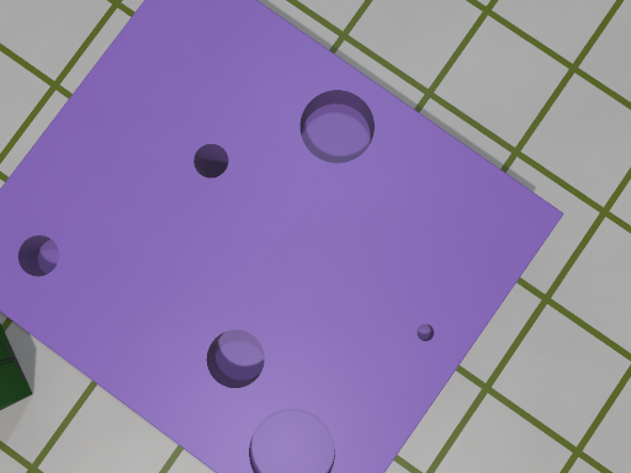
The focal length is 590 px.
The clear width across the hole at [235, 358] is 0.023 meters.
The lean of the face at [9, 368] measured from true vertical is 0°.
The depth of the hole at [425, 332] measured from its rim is 0.007 meters.
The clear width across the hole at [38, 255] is 0.017 meters.
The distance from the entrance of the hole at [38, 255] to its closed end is 0.017 meters.
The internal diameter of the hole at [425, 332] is 0.007 meters.
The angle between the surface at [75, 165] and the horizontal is 0°.
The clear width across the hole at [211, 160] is 0.014 meters.
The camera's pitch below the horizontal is 86°.
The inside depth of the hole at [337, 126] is 0.019 meters.
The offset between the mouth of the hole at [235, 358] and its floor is 0.020 meters.
